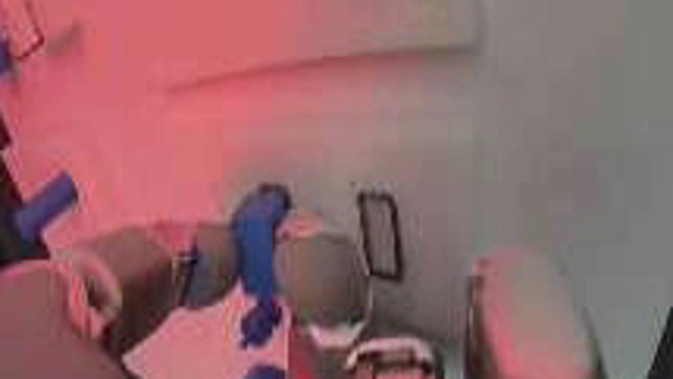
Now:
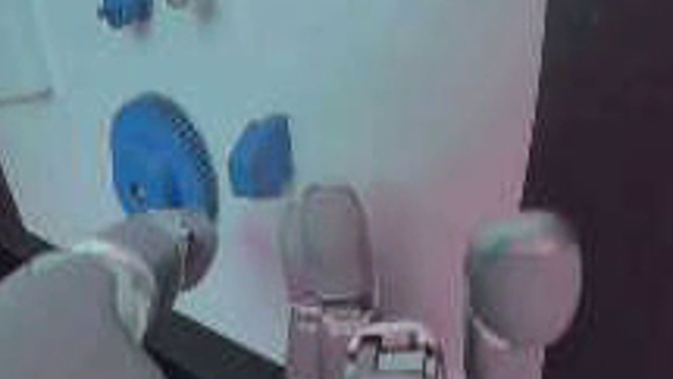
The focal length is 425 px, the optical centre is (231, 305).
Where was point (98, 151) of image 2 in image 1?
[220, 371]
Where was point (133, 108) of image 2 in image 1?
out of view
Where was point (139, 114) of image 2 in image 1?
out of view
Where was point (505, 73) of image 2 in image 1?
out of view
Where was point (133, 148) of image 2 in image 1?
out of view
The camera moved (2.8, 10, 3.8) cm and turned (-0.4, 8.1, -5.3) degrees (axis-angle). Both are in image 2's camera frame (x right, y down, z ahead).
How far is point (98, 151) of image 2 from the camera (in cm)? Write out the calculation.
Same point in image 1: (220, 371)
Lens distortion: too large to triangulate
Estimated depth ~ 23.2 cm
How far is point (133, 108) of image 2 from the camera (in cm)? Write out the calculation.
Same point in image 1: out of view, so can't triangulate
Estimated depth ~ 17.7 cm
